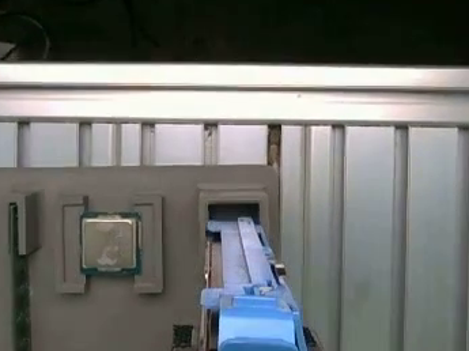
[INFO] the processor chip grip opening: 0.034 metres
[INFO] estimated depth of the processor chip: 0.321 metres
